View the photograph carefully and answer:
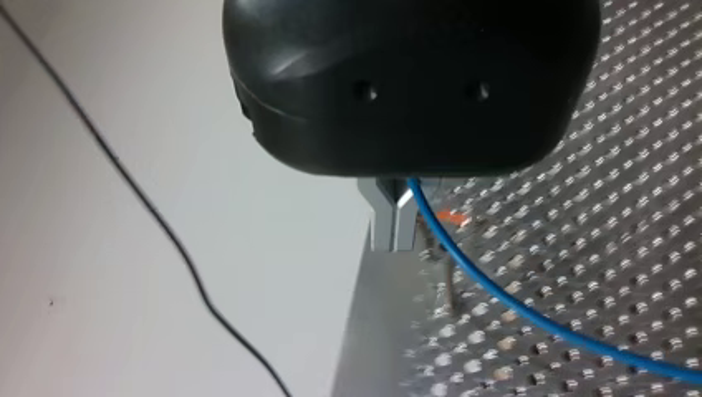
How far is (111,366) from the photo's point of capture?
39.7 centimetres

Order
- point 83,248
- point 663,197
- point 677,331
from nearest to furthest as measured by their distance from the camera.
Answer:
point 677,331 < point 663,197 < point 83,248

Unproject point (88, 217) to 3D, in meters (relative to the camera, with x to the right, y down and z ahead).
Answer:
(-0.244, 0.003, 0.459)

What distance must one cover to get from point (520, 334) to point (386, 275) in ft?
0.336

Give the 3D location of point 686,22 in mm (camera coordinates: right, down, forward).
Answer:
(275, -160, 419)

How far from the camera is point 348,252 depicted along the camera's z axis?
0.395 metres

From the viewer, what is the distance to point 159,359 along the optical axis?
392mm

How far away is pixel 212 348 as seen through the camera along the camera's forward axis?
38.8 centimetres

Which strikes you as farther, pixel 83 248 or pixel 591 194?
pixel 83 248

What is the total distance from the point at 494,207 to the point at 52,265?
1.253 feet

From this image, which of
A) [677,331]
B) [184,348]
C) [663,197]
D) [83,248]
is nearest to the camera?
[677,331]

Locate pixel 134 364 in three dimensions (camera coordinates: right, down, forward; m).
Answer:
(-0.173, 0.118, 0.394)

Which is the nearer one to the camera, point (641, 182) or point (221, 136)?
point (641, 182)

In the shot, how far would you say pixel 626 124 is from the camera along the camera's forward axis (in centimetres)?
39.2

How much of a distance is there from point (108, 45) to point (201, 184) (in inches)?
8.93

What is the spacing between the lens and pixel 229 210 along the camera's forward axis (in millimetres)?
432

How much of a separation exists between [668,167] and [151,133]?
1.456 ft

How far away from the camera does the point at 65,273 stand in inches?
17.31

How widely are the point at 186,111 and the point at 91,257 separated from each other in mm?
159

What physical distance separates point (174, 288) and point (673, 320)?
366 millimetres

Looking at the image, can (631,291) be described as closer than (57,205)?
Yes

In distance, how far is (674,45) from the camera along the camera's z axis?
41.2cm

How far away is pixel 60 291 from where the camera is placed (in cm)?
43.3
